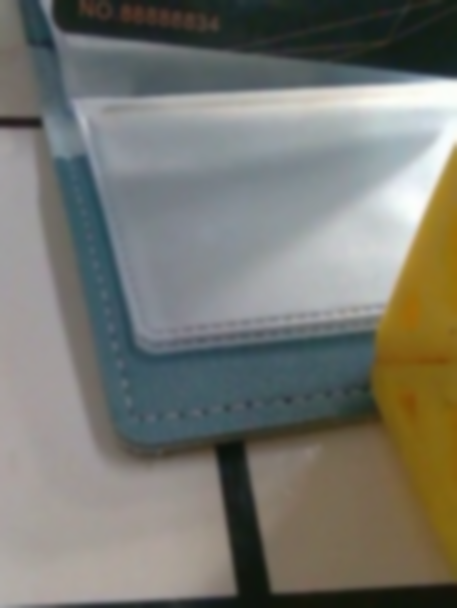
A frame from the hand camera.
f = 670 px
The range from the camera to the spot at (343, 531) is 8.2 cm.
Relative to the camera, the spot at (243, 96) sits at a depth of 13.6 cm.
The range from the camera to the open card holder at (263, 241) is 10.7 cm.
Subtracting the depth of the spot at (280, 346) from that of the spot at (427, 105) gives 5.0 cm.
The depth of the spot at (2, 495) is 7.8 cm.
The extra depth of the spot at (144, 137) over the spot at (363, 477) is 3.3 cm.
